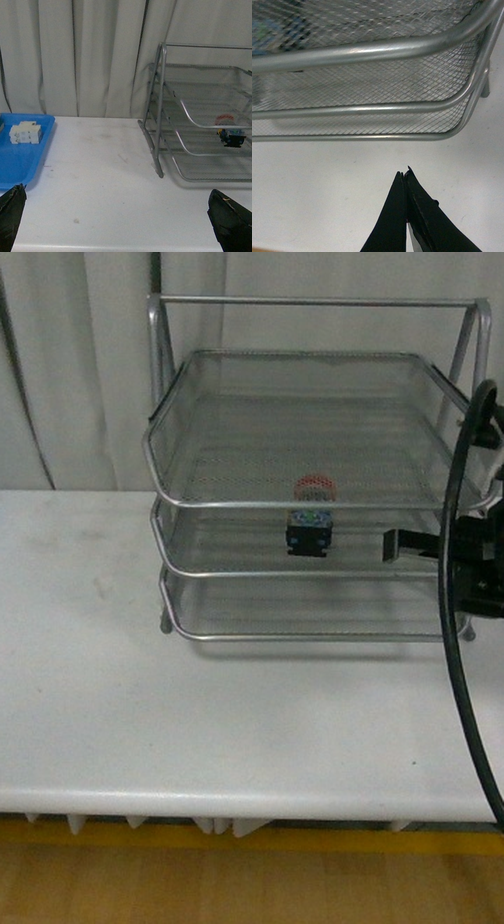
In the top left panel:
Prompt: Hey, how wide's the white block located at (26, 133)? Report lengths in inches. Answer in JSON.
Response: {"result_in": 3.3}

